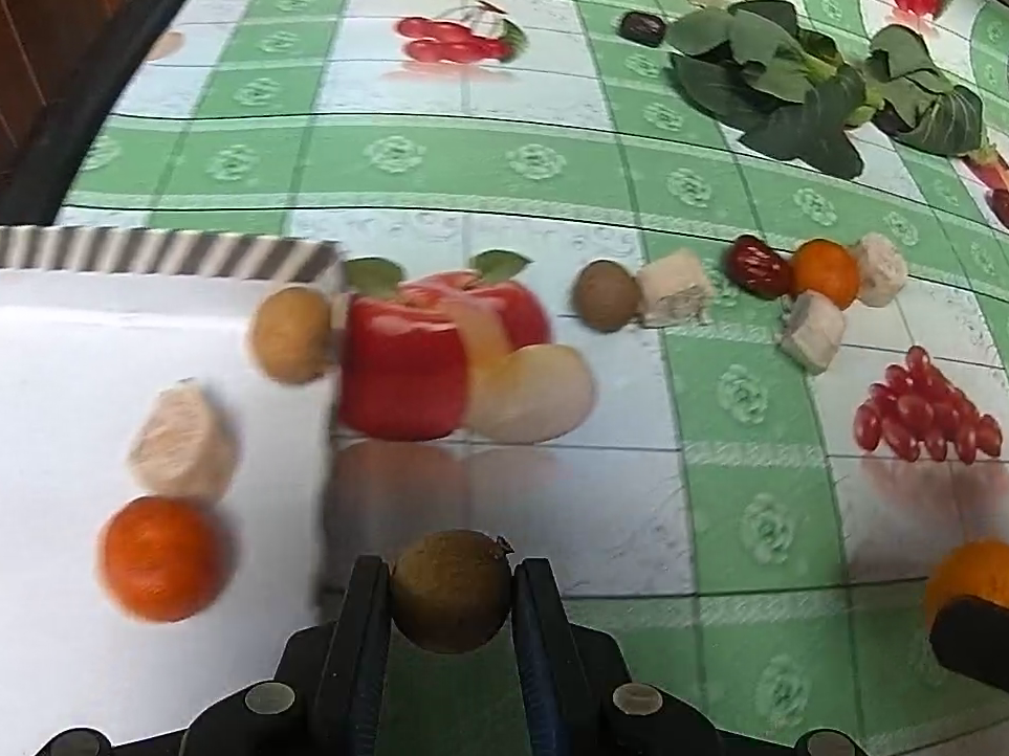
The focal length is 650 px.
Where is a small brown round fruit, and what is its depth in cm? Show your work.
Location: (451, 588)
Edges: (451, 530), (451, 654)
Apparent size = 654 − 530 = 124 px
Physical size ≈ 2.3 cm
Distance = focal length × physical size ÷ apparent size = 650 × 2.3 ÷ 124 = 12.1 cm
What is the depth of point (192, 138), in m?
0.251
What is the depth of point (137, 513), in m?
0.147
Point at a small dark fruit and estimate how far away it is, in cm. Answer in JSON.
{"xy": [642, 28], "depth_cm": 29.7}
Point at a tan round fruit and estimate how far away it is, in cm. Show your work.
Location: (290, 335)
Edges: (290, 286), (290, 384)
Apparent size = 384 − 286 = 98 px
Physical size ≈ 2.9 cm
Distance = focal length × physical size ÷ apparent size = 650 × 2.9 ÷ 98 = 19.2 cm
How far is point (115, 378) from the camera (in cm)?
18.7
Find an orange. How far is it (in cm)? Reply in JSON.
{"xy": [826, 272], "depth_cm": 21.1}
